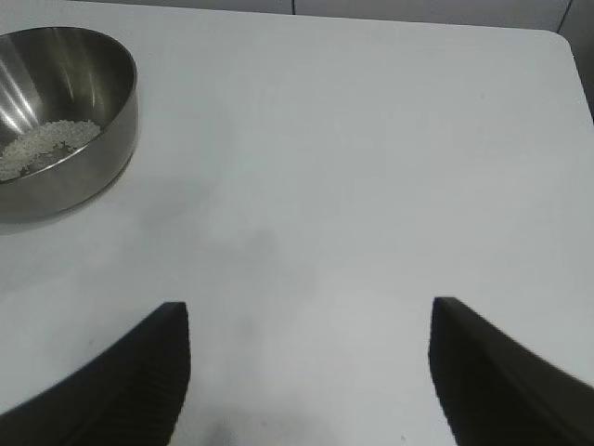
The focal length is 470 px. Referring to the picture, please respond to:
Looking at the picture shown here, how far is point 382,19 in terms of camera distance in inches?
26.66

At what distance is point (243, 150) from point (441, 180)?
0.631 feet

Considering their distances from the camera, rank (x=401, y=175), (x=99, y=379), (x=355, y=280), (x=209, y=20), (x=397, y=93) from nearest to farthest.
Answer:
(x=99, y=379) → (x=355, y=280) → (x=401, y=175) → (x=397, y=93) → (x=209, y=20)

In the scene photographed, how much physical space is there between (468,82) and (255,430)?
441 mm

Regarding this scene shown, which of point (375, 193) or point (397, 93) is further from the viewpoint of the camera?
point (397, 93)

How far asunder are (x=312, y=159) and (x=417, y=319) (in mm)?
188

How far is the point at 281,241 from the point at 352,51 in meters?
0.310

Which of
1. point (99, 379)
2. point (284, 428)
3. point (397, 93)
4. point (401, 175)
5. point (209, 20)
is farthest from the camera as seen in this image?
point (209, 20)

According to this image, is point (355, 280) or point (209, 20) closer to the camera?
point (355, 280)

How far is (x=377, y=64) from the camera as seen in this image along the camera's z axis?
0.575 m

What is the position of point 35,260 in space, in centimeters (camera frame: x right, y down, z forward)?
(-21.0, 3.8, 38.2)

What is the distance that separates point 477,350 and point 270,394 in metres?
0.244

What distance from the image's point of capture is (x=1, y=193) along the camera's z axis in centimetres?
33.7

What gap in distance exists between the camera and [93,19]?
645 millimetres

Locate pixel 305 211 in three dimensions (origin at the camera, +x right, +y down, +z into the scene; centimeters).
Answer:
(0.5, -0.1, 41.8)

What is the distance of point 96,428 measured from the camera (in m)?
0.071

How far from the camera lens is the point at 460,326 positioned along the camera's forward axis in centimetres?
10.1

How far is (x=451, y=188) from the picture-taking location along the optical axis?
1.437 feet

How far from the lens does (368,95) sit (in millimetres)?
533

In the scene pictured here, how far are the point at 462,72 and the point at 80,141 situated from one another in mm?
429

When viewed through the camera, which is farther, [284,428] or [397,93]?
[397,93]

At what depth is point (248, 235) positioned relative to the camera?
0.400m

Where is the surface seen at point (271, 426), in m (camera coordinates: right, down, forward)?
(-0.018, 0.133, 0.299)
